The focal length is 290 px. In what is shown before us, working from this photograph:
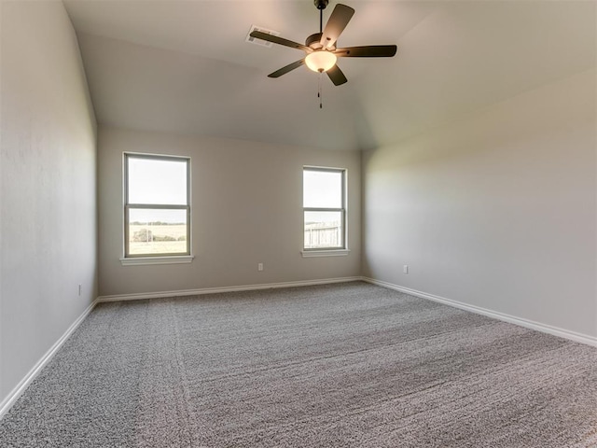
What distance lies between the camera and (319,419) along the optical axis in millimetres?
1688

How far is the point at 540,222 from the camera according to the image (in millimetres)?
3074

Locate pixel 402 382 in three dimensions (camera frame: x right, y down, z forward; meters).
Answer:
(0.74, 1.12, 2.07)

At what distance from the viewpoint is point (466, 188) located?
3826 millimetres

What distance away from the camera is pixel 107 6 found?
2707 mm

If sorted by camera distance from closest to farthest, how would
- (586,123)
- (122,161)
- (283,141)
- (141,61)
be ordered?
(586,123) → (141,61) → (122,161) → (283,141)

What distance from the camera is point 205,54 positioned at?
11.2 feet

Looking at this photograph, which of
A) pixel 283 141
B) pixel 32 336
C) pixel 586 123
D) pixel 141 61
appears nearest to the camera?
pixel 32 336

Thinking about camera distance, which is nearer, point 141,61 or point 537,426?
point 537,426

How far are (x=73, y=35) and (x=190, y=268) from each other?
313cm

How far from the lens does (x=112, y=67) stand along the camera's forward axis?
11.2ft

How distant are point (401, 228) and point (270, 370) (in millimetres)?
3402

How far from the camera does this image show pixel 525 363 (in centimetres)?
235

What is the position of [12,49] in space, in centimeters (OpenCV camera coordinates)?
(-182, -111, 187)

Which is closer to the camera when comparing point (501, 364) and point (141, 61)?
point (501, 364)

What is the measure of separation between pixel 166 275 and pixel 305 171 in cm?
296

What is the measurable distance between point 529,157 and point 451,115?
1.14 meters

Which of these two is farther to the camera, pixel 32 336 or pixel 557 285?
pixel 557 285

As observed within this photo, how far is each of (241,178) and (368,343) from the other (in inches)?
128

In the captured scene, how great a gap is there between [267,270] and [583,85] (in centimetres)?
449

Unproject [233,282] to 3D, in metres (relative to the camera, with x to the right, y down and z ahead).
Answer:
(-1.07, 0.96, 4.85)

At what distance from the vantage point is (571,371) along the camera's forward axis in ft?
7.33

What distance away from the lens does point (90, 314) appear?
3562 mm
